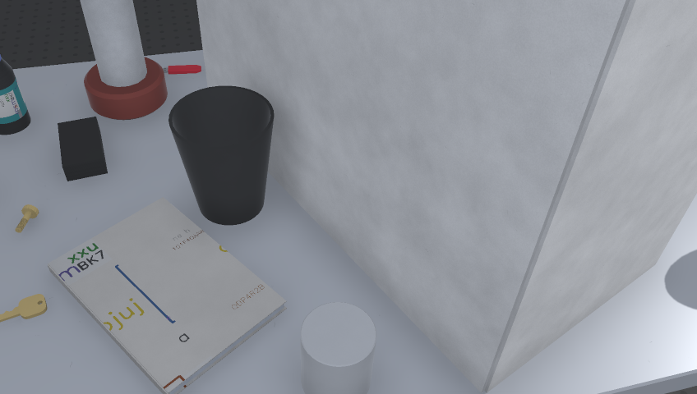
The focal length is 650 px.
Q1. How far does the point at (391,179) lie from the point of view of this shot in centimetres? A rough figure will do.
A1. approx. 49 cm

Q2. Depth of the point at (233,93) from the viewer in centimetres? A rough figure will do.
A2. approx. 61 cm

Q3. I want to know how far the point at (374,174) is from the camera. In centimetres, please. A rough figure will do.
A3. approx. 51 cm

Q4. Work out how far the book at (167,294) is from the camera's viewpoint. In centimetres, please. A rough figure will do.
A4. approx. 55 cm

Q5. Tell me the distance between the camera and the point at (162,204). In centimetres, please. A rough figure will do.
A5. approx. 63 cm

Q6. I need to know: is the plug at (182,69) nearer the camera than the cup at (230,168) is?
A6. no

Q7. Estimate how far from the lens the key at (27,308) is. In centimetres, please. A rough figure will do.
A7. approx. 54 cm

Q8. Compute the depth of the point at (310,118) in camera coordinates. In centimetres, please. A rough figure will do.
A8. approx. 56 cm

